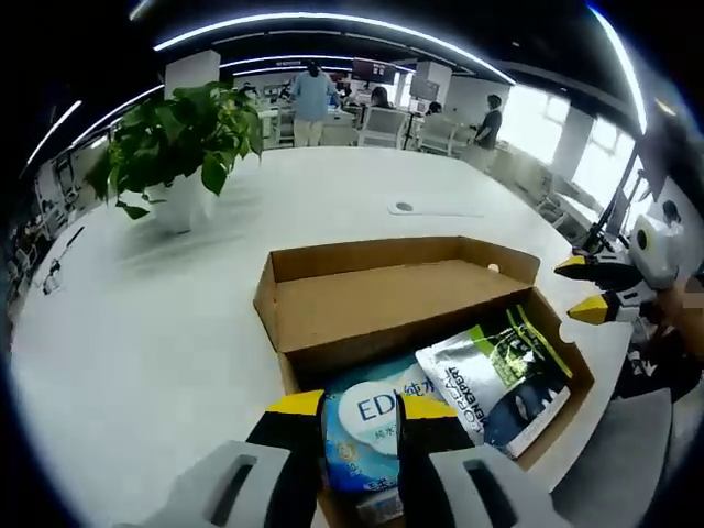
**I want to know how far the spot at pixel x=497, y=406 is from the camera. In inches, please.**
Roughly 6.1 in from the viewpoint.

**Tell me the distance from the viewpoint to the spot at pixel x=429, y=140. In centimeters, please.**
Somewhere near 264.7 cm.

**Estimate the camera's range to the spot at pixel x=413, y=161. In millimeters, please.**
Depth: 828 mm.

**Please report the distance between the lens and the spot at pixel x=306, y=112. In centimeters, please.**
I'd estimate 192.8 cm.

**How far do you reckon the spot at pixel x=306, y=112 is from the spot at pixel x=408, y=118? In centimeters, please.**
Close to 169.8 cm.

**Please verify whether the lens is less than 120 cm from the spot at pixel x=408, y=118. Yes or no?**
no

